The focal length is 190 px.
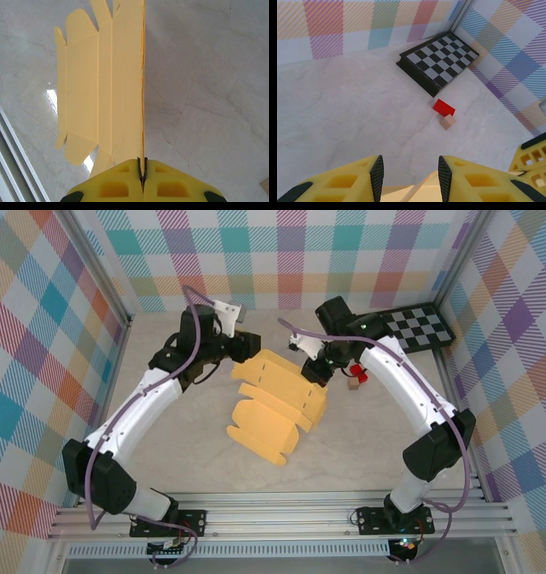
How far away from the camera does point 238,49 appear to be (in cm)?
31.5

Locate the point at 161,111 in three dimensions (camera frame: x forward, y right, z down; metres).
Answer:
(0.327, 0.046, 0.018)

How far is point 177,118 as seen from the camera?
1.059ft

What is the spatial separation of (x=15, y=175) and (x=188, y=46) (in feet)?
1.268

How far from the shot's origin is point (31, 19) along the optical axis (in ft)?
1.189

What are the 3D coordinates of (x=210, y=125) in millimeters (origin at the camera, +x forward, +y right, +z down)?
(315, 128, 41)

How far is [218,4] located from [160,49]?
127 millimetres

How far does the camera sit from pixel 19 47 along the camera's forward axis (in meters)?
0.363

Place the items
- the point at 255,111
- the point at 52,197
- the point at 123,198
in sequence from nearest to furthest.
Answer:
the point at 123,198
the point at 255,111
the point at 52,197

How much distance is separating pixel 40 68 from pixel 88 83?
0.152m

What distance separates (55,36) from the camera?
1.156 feet

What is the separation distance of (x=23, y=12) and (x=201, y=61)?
0.345 metres

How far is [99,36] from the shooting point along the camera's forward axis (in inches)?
9.65

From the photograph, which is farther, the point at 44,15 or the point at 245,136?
the point at 44,15

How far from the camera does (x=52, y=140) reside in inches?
13.63

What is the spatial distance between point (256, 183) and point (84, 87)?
1.022 feet

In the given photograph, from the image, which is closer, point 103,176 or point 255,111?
point 103,176

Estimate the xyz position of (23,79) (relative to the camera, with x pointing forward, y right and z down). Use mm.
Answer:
(359, -207, -41)

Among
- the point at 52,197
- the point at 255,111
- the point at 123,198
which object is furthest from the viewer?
the point at 52,197

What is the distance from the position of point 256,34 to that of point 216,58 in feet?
0.254

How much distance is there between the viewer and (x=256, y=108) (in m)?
0.307

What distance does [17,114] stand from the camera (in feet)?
1.172
